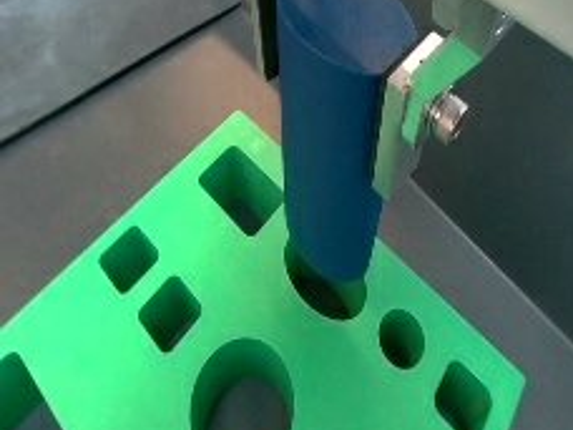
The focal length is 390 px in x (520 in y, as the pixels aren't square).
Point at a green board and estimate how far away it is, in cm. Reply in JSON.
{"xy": [199, 287], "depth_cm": 22.7}
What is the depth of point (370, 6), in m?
0.14
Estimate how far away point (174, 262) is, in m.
0.23
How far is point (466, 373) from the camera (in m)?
0.22
